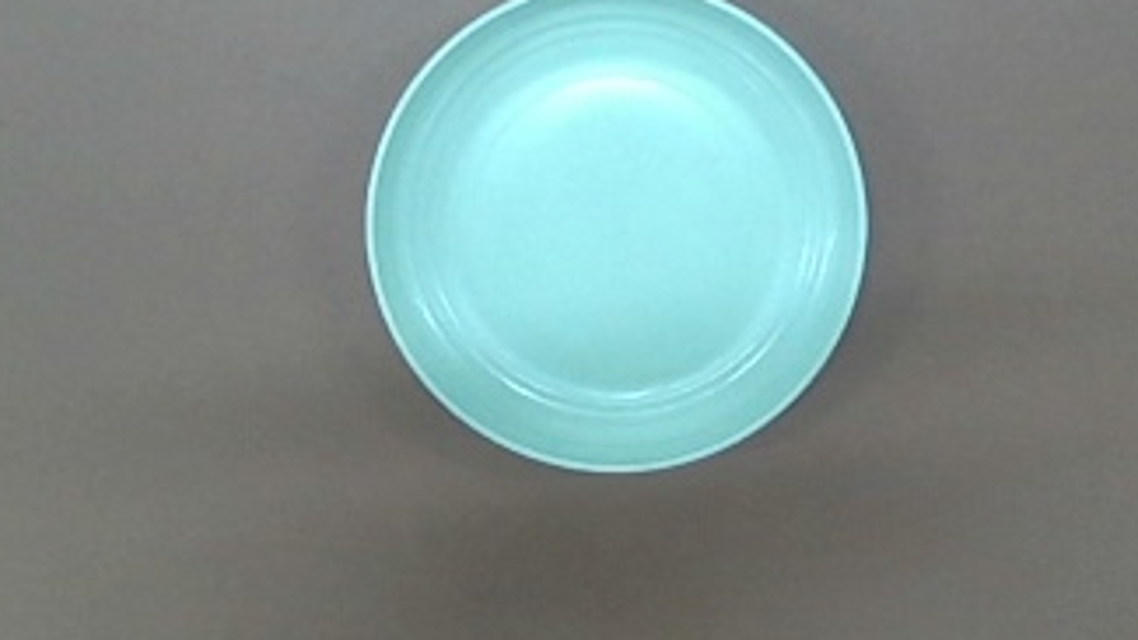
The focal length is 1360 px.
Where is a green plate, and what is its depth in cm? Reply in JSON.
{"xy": [614, 187], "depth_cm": 55.2}
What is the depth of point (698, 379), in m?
0.556
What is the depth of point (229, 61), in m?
0.553
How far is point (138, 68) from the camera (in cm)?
55.3
